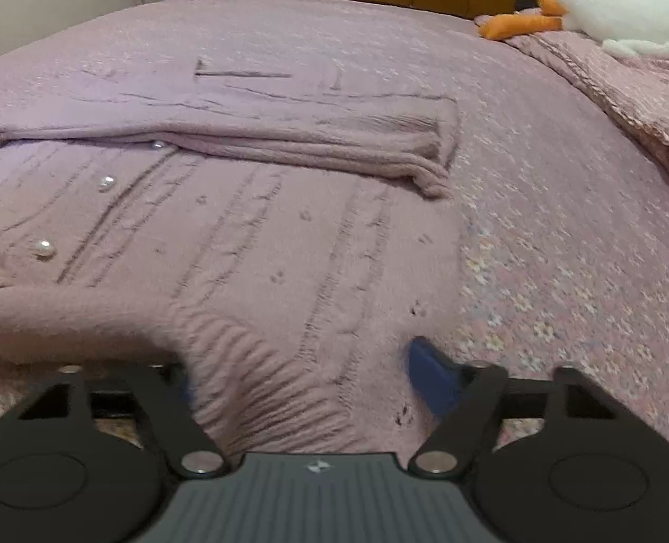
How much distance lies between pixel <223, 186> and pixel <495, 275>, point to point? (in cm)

About 15.4 centimeters

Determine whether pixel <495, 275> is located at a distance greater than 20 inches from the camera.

No

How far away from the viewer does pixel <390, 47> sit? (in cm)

About 54.5 centimeters

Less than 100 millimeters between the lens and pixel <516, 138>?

No

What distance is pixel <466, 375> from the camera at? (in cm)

About 9.7 centimeters

